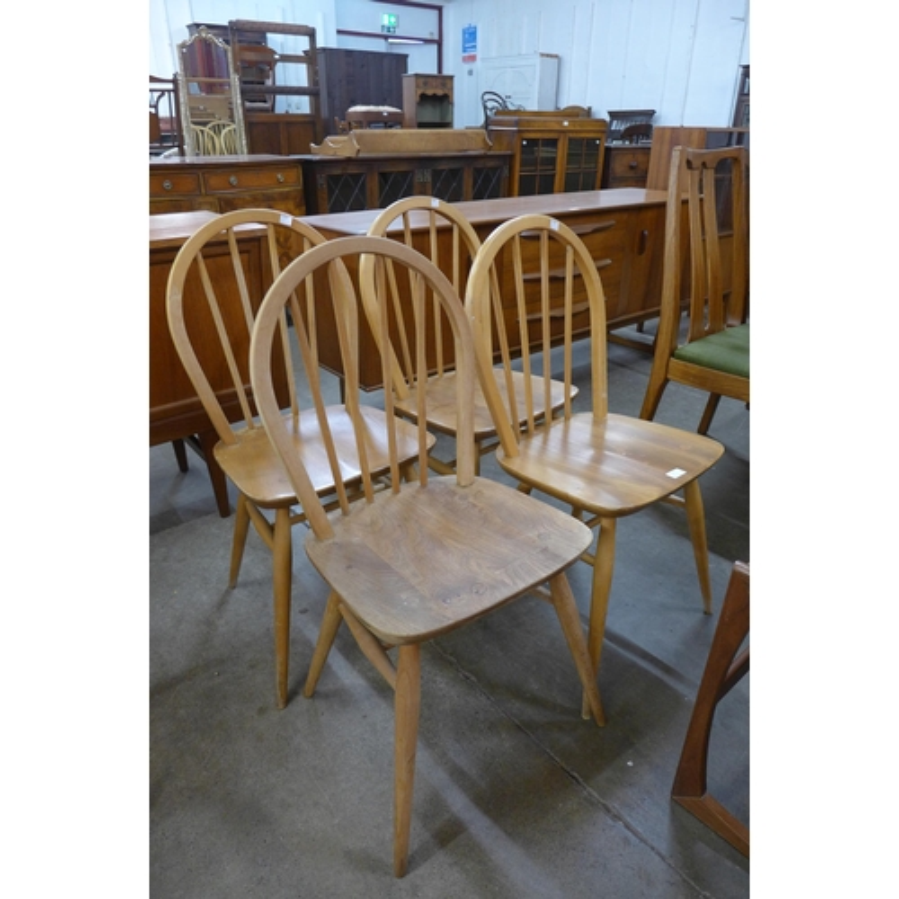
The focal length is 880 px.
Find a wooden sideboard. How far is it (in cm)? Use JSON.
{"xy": [597, 225], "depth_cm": 302.1}
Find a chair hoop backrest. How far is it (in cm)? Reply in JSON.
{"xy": [344, 333], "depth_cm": 159.6}
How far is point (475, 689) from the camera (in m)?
1.810
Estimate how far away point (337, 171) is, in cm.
402.3
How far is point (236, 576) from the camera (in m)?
2.102
